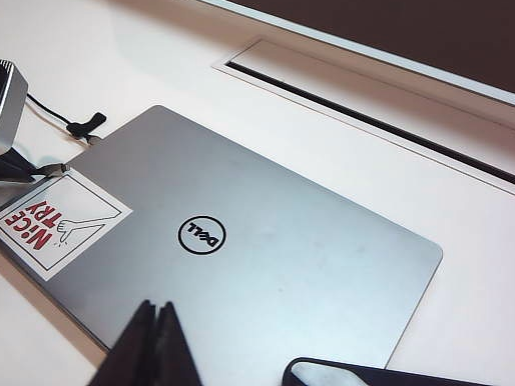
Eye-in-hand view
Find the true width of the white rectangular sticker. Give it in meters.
0.091 m
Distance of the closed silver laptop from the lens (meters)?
0.374 m
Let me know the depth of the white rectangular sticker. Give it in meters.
0.395 m
